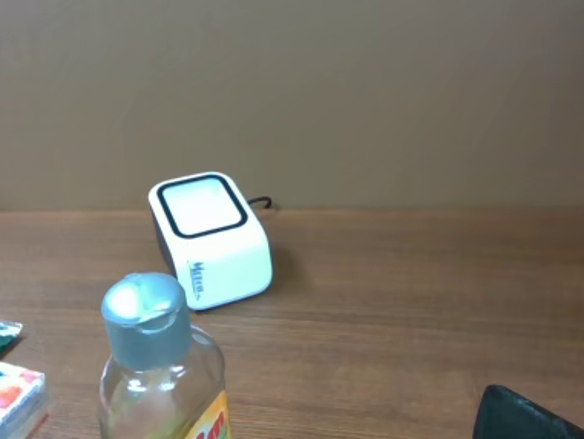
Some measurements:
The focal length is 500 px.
The distance from the camera to the spot at [167, 214] comes out to 46 cm.
The spot at [132, 232] has a depth from the camera of 60 cm.
A string stretched from the spot at [132, 232] to the spot at [475, 223] would measure 40 cm.
In camera coordinates, the spot at [475, 223] has a depth of 58 cm.
Along the camera's viewing axis, the spot at [256, 410] is 34 cm out.
The camera is separated from the spot at [425, 175] by 61 cm.
Depth comparison of the spot at [273, 402] and the spot at [138, 94]: the farther is the spot at [138, 94].
